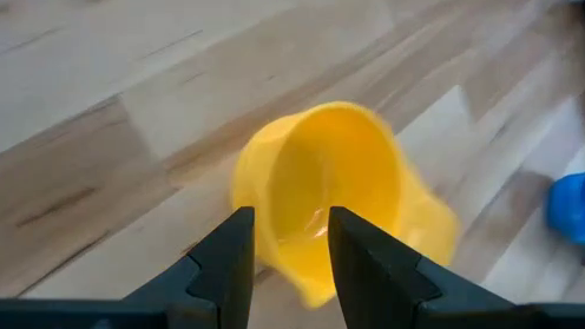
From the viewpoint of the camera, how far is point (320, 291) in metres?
0.14

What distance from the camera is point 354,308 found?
0.289ft

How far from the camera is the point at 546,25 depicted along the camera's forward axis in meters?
0.32

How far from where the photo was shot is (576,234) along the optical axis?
32.0 centimetres

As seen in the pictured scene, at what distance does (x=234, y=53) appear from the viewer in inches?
6.36

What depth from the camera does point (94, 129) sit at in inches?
5.15

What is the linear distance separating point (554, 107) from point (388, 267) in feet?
1.11

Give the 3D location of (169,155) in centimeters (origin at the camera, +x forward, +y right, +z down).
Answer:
(14.7, -4.9, -0.4)

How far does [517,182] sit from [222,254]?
0.29 metres

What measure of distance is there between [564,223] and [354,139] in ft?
0.82

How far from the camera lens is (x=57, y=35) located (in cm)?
12.3

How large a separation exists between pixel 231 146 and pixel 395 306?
109mm

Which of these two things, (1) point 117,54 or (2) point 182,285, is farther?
(1) point 117,54

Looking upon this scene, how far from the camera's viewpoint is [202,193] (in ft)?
0.51

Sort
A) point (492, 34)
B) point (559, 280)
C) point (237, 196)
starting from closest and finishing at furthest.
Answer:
point (237, 196), point (492, 34), point (559, 280)

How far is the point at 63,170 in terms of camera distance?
0.411 feet

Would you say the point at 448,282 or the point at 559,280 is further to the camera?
the point at 559,280

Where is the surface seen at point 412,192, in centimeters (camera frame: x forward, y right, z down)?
(17.3, 5.2, 1.2)

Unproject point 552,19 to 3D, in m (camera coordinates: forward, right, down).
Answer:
(0.329, 0.214, -0.120)

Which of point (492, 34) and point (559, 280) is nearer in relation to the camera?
point (492, 34)

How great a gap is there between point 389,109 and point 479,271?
0.14 m

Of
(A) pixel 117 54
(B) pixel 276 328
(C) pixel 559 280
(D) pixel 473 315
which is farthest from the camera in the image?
(C) pixel 559 280
